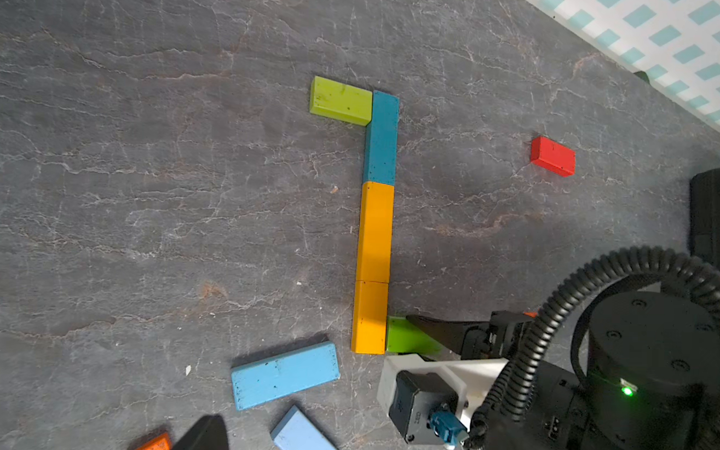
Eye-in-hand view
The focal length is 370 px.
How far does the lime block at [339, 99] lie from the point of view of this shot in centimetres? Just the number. 35.4
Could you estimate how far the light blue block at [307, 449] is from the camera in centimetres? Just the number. 29.3
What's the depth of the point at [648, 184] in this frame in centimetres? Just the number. 55.6
